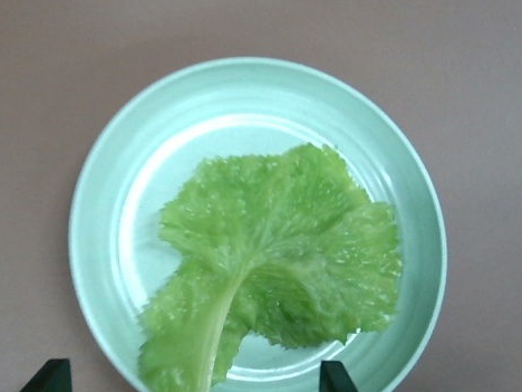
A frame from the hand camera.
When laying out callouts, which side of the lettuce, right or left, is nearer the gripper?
Left
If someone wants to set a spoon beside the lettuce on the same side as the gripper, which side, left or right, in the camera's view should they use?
Left
